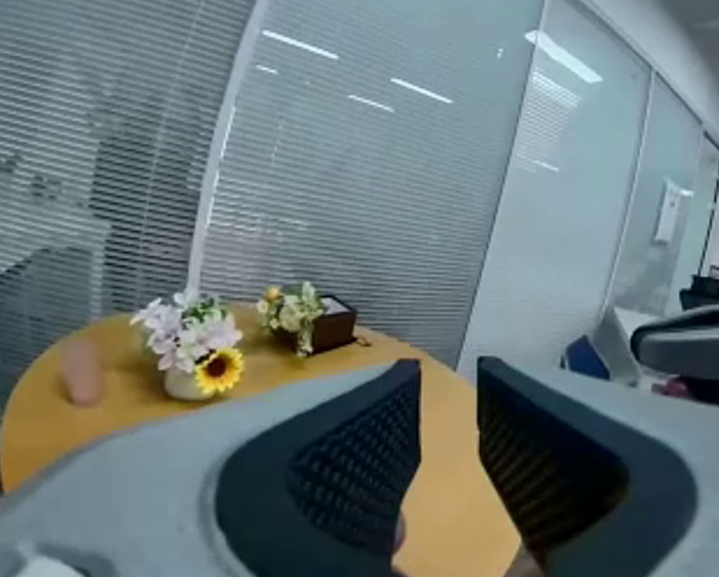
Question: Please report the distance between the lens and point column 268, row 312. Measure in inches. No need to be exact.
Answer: 36 in

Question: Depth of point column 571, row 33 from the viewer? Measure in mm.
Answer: 1210 mm

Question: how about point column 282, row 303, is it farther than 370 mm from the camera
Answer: yes

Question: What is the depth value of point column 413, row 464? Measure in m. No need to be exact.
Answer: 0.11 m

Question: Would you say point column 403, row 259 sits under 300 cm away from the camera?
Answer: yes

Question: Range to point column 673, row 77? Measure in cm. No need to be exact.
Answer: 160 cm

